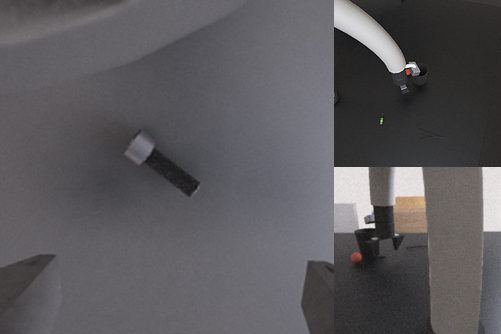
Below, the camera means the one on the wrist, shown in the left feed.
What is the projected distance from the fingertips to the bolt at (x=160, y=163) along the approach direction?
0.9 inches.
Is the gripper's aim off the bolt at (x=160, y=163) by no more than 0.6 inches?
No.
